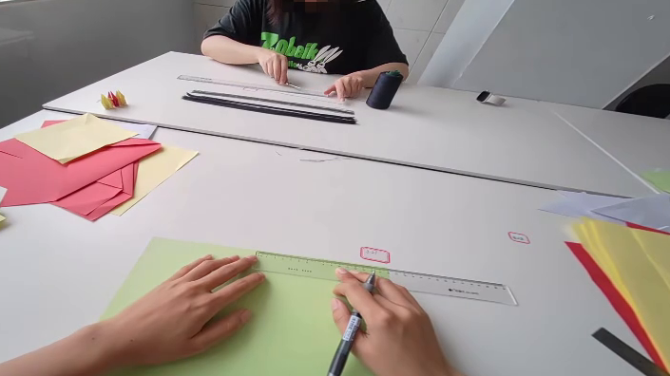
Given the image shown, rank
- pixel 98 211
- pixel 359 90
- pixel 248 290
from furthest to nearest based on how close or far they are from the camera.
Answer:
pixel 359 90, pixel 98 211, pixel 248 290

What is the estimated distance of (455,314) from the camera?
1.177ft

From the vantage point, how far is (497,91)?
1051 millimetres

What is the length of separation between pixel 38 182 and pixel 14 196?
0.040 m

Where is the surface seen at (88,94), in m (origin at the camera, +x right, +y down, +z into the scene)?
(-0.541, -0.278, 0.577)

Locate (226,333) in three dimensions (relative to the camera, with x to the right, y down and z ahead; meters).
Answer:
(-0.100, 0.178, 0.251)

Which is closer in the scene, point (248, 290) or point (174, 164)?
point (248, 290)

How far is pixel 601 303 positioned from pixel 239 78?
0.913 m

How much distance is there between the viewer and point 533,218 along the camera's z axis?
564 mm

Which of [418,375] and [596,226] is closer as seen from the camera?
[418,375]

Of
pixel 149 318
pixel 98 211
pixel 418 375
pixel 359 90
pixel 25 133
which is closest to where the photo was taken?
pixel 149 318

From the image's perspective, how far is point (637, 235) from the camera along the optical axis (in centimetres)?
56.8

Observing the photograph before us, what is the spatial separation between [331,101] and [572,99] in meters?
0.774

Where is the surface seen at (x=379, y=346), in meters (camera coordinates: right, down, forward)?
(0.036, 0.181, 0.261)

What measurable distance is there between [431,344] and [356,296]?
82mm

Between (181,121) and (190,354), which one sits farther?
(181,121)

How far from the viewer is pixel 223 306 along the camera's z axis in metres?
0.260

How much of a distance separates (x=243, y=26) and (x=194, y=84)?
0.325 m

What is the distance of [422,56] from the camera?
69.31 inches

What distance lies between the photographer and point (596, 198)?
0.652 meters

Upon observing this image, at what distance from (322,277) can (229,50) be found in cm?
91.1

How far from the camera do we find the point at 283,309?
0.301 meters

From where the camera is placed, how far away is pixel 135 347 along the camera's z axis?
0.203 m
